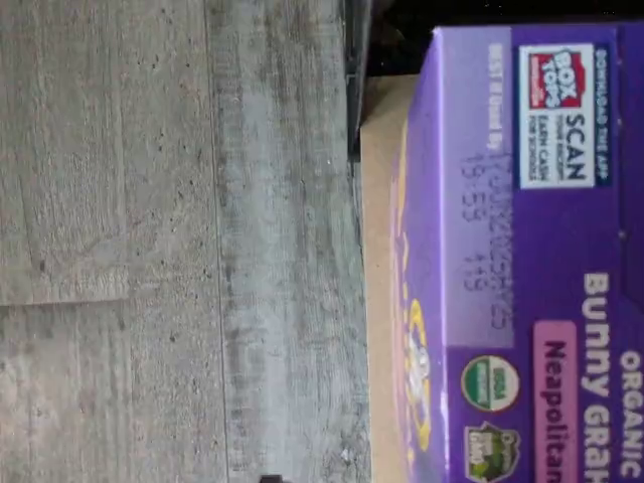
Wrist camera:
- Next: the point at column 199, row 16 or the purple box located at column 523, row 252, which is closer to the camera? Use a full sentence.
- From the camera's viewpoint, the closer of the point at column 199, row 16 and the purple box located at column 523, row 252 is the purple box located at column 523, row 252.
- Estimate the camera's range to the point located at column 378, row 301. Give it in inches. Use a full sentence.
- The point located at column 378, row 301 sits 12.2 inches from the camera.
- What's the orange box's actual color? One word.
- Purple
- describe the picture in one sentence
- A purple box of organic bunny grahams lies at the right, printed side showing, next to a grey wood-look surface.
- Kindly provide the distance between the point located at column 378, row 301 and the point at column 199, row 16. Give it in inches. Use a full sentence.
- Going straight from the point located at column 378, row 301 to the point at column 199, row 16 covers 8.5 inches.
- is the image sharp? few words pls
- Slightly soft, but mostly readable.
